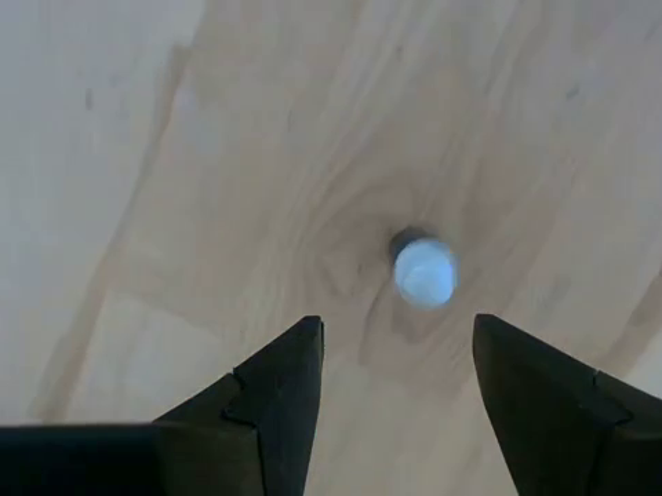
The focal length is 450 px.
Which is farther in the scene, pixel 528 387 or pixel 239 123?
pixel 239 123

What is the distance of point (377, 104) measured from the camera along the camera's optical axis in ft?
0.498

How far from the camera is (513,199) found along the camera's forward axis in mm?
157

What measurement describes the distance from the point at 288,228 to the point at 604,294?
0.121 m

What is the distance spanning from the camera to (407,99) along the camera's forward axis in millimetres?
151

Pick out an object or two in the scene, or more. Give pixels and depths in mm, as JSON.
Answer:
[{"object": "white cap", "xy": [424, 270], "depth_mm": 129}]

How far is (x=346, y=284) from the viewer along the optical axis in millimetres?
166

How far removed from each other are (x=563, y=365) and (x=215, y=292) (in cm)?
12.6

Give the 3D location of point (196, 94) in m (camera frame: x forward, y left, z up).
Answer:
(0.154, 0.045, 0.052)

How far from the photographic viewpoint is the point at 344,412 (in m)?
0.178

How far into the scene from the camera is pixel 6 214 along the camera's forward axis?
0.545ft

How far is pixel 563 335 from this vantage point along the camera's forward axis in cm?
16.7

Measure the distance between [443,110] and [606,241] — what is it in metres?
0.077

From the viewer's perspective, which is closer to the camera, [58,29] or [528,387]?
[528,387]

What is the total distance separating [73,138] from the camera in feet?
0.522

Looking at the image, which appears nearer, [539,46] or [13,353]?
[539,46]

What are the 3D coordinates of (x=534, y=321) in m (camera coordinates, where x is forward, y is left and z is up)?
(0.166, -0.078, -0.028)

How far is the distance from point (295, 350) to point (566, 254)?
12.2 cm
